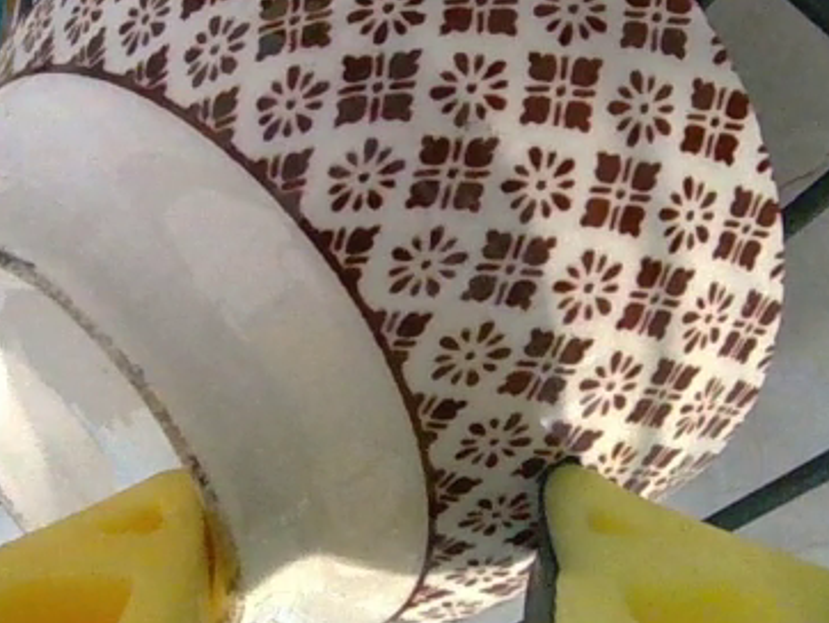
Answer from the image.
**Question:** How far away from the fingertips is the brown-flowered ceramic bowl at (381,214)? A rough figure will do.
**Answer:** I estimate 4 cm.

